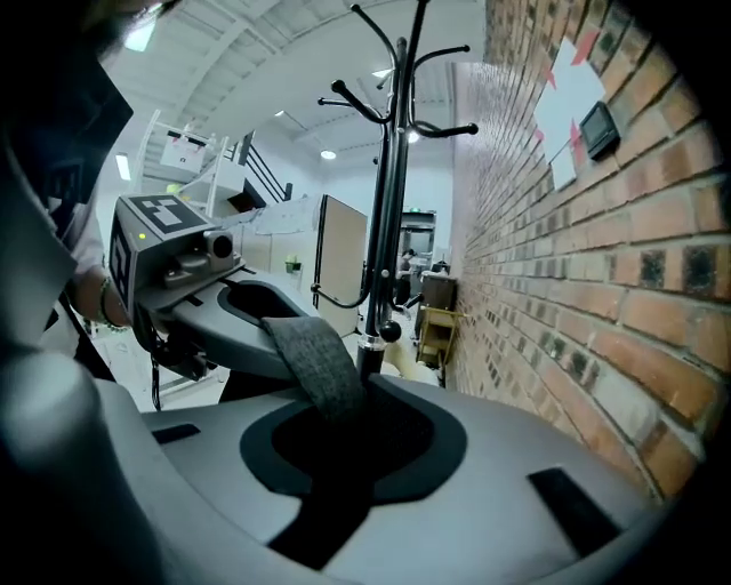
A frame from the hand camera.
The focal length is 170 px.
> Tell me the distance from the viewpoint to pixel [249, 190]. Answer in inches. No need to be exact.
Approximately 107 in
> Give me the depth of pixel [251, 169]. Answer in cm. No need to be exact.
Approximately 267 cm
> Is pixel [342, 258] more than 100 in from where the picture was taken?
No
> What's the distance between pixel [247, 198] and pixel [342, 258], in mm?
Approximately 2622 mm
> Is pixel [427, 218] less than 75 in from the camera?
No
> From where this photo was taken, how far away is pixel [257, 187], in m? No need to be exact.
Approximately 2.93 m
